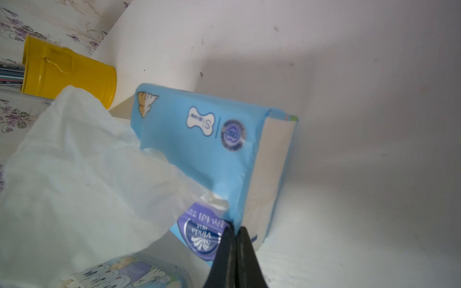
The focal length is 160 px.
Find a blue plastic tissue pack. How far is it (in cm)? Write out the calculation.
Position in the image: (224, 140)
Edges: (188, 247), (218, 97)
Size in the image = √((218 - 188)² + (247 - 97)²) = 153 px
Real size ≈ 8.8 cm
Depth = focal length · real size / size in the image = 160 · 8.8 / 153 = 9.2 cm
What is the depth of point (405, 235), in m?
0.091
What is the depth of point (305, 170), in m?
0.121
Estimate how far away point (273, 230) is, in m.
0.133
